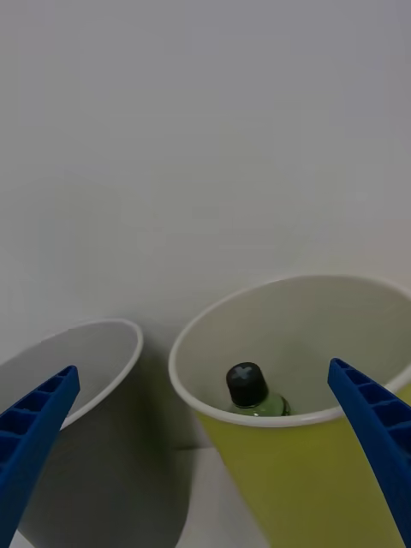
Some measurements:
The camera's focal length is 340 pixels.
Which has the lower depth value, the surface at (139, 285) or the surface at (290, 55)?
surface at (290, 55)
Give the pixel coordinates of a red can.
Not in frame.
Can you tell me whether the black cap or the surface at (331, 134) is closer to the camera?
black cap
Taking 40 centimetres as the threshold, is the surface at (249, 442) beyond it from the camera?
No.
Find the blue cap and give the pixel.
Not in frame.
